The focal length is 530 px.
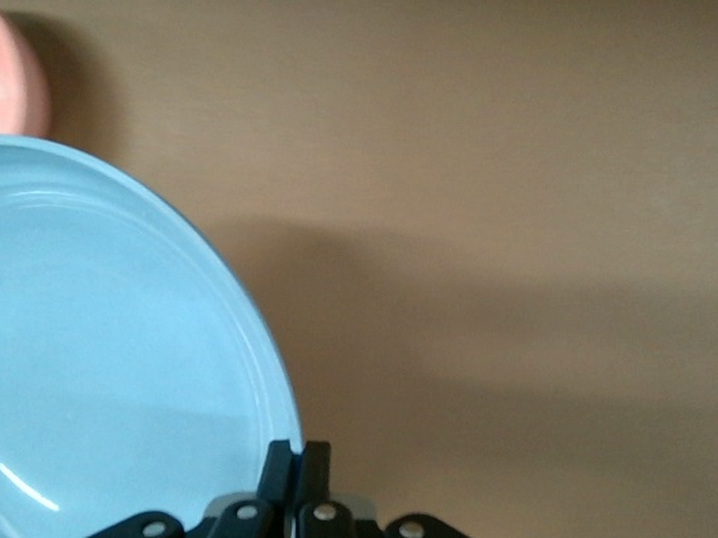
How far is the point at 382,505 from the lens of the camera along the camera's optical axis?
0.342m

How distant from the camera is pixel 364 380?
333mm

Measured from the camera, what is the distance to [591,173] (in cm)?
31.2

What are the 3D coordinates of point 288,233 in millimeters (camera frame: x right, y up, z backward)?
(-44, 22, -328)

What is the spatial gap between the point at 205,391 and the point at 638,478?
0.291m

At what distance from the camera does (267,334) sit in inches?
6.42

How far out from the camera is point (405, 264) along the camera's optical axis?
32.4cm

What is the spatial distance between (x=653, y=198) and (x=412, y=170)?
14.0cm

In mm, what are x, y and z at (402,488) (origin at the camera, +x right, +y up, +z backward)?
(28, -143, -340)

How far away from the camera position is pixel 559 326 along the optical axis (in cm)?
32.3

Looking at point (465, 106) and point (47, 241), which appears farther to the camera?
point (465, 106)

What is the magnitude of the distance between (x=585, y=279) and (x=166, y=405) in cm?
25.0

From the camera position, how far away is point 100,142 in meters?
0.332

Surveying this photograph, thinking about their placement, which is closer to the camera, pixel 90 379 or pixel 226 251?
pixel 90 379

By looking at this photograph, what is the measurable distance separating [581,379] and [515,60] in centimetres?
19.4

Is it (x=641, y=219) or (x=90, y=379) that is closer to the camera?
(x=90, y=379)

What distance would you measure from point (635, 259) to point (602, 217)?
0.032 m

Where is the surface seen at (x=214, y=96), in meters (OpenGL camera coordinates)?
(-0.089, 0.107, -0.323)

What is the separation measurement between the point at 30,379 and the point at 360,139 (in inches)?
8.47

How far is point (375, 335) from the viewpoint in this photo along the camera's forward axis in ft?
1.083

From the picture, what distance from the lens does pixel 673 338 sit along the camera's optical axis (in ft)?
1.048
